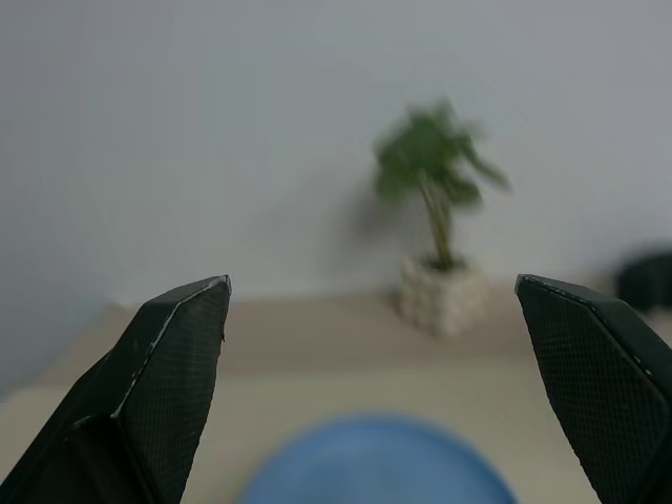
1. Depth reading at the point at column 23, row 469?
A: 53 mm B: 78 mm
A
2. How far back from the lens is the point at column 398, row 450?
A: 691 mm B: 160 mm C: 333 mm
C
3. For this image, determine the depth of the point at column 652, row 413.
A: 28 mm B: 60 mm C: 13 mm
B
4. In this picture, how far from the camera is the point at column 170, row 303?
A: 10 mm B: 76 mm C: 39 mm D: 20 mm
B
